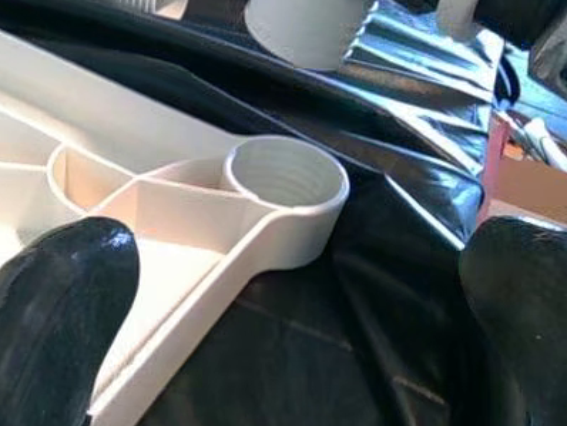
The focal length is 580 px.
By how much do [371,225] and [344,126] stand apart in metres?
0.122

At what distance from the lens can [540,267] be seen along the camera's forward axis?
0.084 meters

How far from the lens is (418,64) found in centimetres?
47.8

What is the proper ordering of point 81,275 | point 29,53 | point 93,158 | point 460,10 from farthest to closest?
1. point 29,53
2. point 93,158
3. point 460,10
4. point 81,275

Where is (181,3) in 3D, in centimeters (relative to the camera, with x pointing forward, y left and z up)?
(43.7, 7.9, 16.3)

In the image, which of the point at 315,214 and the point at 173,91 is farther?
the point at 173,91

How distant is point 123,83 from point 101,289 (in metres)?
0.305

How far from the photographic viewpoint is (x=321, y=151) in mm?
276

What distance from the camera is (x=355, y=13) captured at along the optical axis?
0.203 metres

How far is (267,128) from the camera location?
0.328m

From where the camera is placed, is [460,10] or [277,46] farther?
[277,46]

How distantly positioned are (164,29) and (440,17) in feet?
0.861

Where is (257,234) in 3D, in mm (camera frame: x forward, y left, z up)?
(212, 10, -8)

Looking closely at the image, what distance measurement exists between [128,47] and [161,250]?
0.243 metres

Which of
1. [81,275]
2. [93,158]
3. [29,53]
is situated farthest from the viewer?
[29,53]

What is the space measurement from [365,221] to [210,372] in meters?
0.104

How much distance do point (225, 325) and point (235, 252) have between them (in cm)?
5.2

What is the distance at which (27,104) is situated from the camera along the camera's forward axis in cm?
30.8

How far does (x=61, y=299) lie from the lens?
2.82 inches

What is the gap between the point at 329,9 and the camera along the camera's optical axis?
0.201 metres

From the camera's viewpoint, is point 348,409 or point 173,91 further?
point 173,91

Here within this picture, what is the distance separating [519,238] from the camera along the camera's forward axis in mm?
89

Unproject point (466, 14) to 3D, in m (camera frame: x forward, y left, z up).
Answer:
(0.165, -0.052, 0.057)
